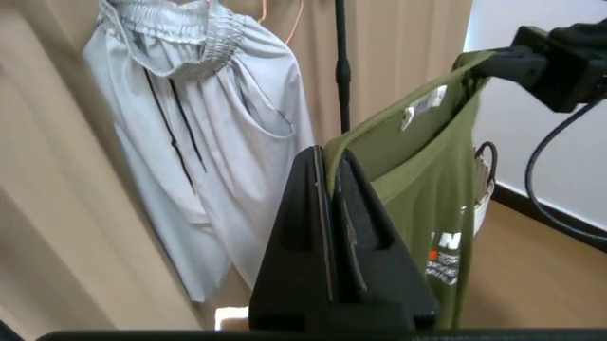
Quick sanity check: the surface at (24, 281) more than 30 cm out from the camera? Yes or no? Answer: Yes
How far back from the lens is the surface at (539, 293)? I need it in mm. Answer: Close to 1020 mm.
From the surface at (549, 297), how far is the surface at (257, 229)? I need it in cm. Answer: roughly 104.3 cm
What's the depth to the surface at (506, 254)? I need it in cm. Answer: Roughly 115.2 cm from the viewpoint.
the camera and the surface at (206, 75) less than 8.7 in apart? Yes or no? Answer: No
